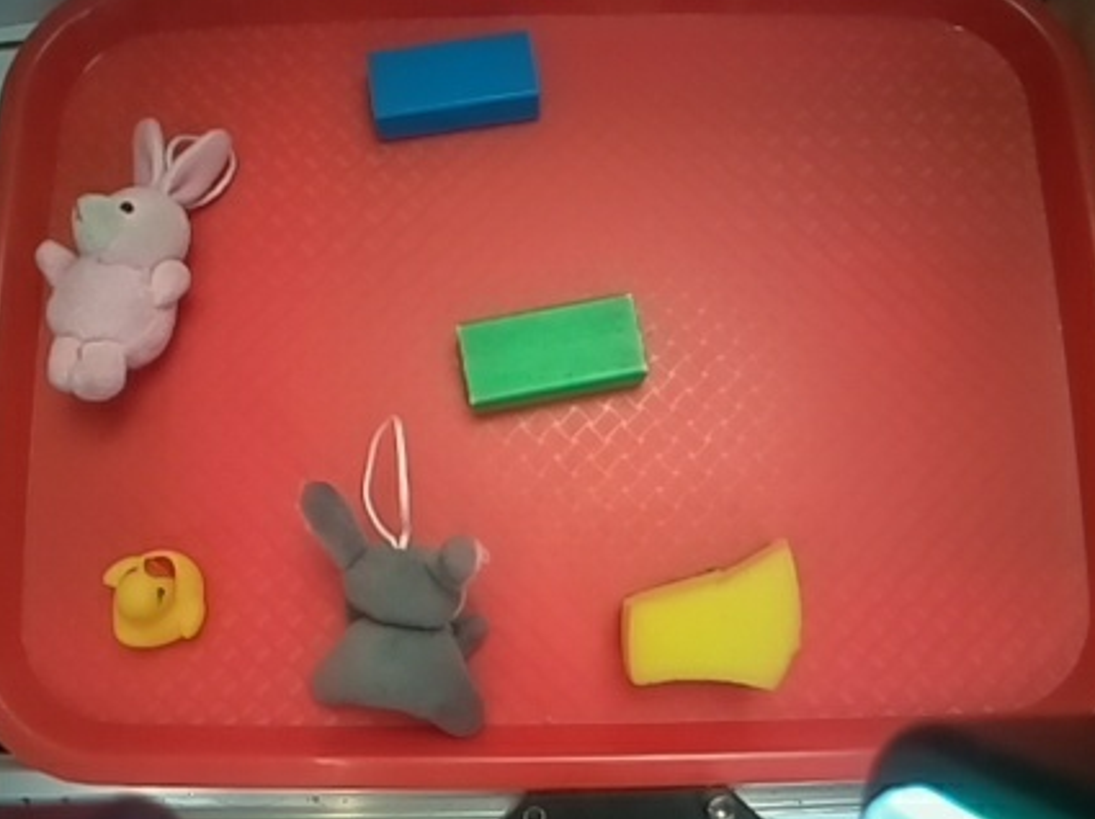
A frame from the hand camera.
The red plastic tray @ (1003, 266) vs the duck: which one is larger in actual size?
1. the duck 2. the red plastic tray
2. the red plastic tray

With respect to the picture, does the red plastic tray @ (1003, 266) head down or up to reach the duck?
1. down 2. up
1. down

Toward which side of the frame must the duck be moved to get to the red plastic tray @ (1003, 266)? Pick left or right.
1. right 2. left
1. right

